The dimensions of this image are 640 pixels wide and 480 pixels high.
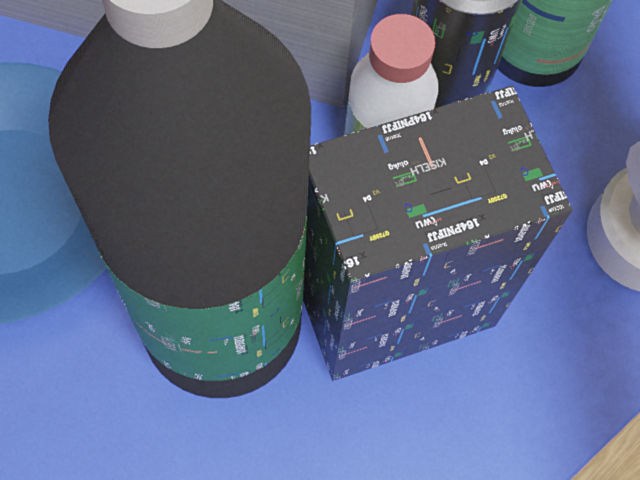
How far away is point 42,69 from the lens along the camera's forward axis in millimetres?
581

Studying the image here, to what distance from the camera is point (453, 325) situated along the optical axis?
517 millimetres

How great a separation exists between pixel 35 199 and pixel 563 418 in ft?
1.04

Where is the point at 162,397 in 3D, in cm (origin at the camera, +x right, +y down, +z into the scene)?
(-8.4, 8.4, 53.4)

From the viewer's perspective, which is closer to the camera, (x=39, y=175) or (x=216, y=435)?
(x=216, y=435)

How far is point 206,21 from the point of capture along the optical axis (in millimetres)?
274

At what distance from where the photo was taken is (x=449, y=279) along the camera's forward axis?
0.43 meters

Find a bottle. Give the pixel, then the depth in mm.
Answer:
[192, 183], 307 mm

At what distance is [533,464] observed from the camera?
527 mm

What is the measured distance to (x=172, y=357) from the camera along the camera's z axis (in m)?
0.47

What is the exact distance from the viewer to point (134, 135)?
0.30 meters

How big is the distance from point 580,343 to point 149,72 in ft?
1.14

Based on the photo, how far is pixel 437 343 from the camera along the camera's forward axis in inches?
21.34

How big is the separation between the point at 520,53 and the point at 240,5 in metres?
0.17

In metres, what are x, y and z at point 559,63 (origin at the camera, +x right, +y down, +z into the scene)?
(0.141, -0.104, 0.589)

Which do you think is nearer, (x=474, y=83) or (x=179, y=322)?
(x=179, y=322)

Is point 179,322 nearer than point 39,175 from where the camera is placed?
Yes
